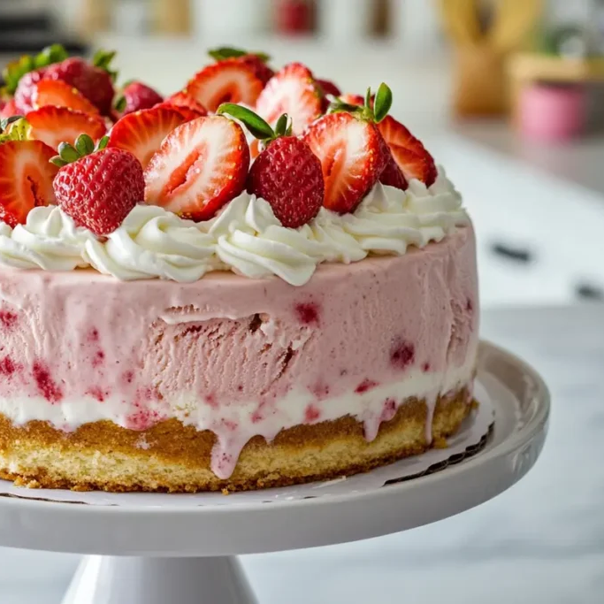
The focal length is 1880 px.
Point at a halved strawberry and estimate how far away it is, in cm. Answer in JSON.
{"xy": [198, 167], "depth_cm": 67.5}
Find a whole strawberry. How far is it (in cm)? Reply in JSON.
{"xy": [281, 168], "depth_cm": 66.7}
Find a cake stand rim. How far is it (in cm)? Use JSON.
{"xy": [107, 517], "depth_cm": 62.1}
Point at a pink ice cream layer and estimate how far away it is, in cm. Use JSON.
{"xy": [164, 340], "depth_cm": 66.2}
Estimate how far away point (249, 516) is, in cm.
61.9
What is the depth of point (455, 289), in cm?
72.2
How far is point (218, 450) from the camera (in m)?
0.67
